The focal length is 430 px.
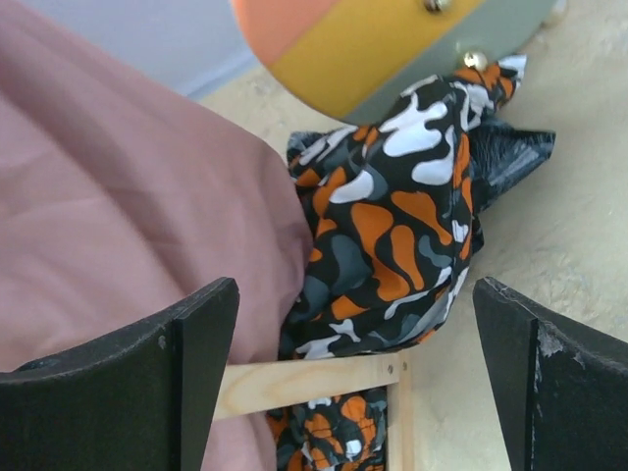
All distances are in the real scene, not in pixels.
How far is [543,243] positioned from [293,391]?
217 millimetres

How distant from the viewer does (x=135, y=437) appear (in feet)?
0.28

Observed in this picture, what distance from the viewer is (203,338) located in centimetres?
12.0

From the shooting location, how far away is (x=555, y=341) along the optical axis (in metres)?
0.08

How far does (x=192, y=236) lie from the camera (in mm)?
204

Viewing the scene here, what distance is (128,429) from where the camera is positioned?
0.08 m

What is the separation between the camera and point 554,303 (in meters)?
0.30

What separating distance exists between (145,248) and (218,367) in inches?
3.04

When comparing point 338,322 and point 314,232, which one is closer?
point 338,322

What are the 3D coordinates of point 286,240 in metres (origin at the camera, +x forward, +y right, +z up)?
(0.299, -0.019, -0.004)

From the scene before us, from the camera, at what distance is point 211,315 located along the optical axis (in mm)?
126

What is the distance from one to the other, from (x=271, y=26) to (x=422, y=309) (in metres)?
0.20

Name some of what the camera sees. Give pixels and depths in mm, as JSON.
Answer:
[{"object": "pink shorts", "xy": [83, 196], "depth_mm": 168}]

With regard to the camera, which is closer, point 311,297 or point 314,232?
point 311,297

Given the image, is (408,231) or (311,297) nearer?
(408,231)

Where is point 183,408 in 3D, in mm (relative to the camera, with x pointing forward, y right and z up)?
(107, -32, -42)

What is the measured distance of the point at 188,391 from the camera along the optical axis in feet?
0.36
